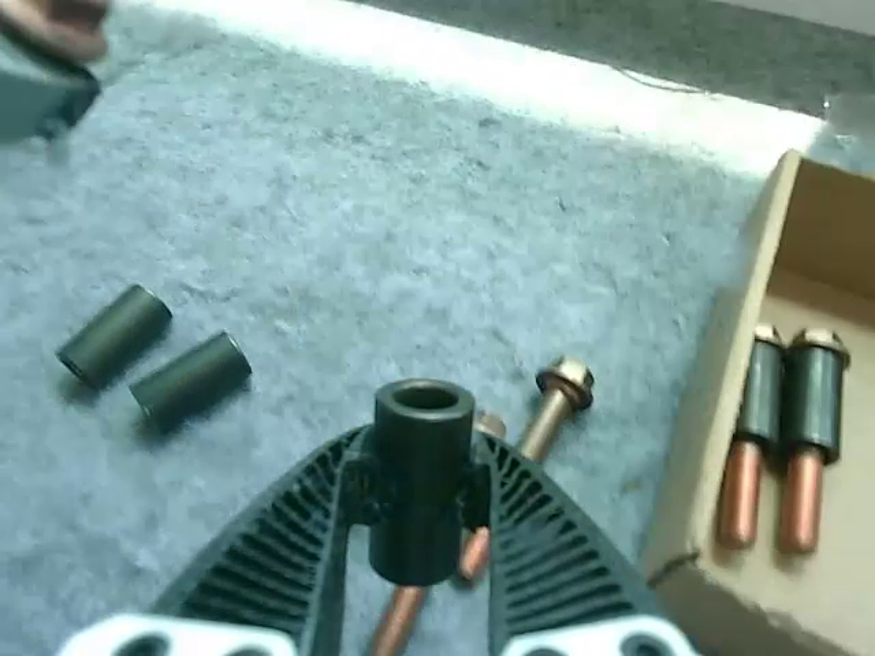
> From the image, estimate how long the copper bolt at column 803, row 488 really is.
a. 1.5 cm b. 3.2 cm
b
> What is the depth value of the small copper-coloured hex-head metal bolt at column 818, row 358?
a. 9.5 cm b. 20.4 cm c. 44.0 cm d. 94.9 cm
b
> distance from camera to the cardboard box at column 755, row 602?
a. 4.1 cm b. 2.2 cm c. 7.3 cm d. 13.2 cm
d
